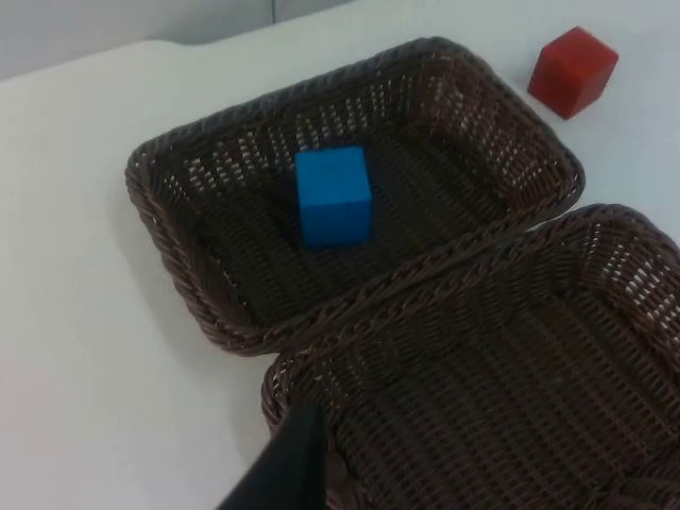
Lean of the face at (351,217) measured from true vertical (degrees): 1
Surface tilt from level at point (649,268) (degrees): 71
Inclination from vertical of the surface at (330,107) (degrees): 17
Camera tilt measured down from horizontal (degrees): 57
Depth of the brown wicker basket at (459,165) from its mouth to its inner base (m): 0.06
